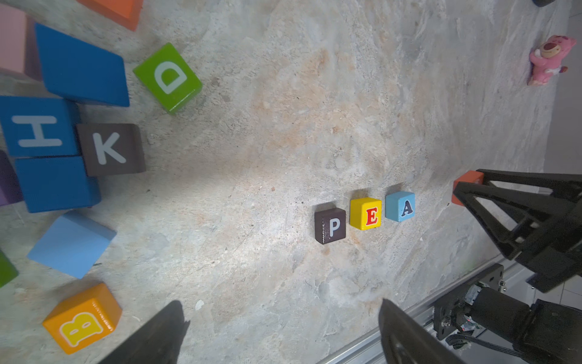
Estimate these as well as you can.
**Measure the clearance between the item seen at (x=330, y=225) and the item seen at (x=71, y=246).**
0.163 meters

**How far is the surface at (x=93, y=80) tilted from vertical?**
49°

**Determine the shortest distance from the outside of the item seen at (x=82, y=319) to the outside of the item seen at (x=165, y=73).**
0.121 meters

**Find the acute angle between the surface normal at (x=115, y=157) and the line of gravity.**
2°

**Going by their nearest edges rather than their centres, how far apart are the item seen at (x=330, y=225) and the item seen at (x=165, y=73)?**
0.143 meters

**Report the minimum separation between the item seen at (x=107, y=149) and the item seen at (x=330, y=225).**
0.150 meters

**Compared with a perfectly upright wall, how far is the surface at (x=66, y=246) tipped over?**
90°

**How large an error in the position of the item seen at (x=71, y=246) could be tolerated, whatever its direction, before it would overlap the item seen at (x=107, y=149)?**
0.025 meters

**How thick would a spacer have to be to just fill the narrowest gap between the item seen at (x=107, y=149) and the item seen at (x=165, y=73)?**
0.020 meters

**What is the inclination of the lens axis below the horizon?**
63°

